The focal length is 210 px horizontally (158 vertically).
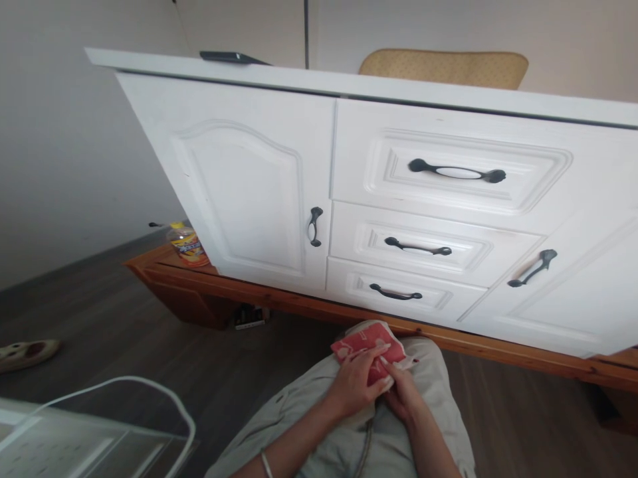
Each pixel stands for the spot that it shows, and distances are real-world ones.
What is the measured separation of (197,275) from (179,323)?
0.61 meters

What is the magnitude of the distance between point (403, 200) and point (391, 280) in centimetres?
29.5

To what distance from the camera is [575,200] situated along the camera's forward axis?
9.17 inches

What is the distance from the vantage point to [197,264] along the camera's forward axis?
36.39 inches

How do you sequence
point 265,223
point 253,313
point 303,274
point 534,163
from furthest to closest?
point 253,313 > point 303,274 > point 265,223 > point 534,163

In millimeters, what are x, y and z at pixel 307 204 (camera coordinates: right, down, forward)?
(-22, -98, 452)

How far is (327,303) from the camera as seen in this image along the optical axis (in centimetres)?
70.9

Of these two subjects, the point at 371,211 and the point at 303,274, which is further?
the point at 303,274

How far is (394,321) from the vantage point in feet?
2.06

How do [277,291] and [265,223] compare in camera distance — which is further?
[277,291]

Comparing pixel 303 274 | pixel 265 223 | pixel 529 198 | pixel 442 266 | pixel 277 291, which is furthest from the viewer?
pixel 277 291

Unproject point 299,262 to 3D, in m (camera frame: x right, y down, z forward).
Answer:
(-0.051, 0.090, 0.614)

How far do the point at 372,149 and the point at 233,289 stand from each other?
751 millimetres

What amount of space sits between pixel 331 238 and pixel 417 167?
0.28 m

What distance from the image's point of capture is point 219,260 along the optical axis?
0.77 m

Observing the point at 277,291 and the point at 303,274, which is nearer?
the point at 303,274

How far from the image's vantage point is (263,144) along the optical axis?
1.293ft

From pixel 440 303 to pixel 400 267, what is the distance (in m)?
0.20

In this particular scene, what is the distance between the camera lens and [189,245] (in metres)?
0.84

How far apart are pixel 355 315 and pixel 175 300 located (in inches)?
32.39

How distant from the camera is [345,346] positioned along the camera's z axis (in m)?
0.49

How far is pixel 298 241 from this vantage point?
54.8 cm

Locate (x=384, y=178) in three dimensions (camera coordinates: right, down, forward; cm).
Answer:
(10.9, -13.4, 32.8)
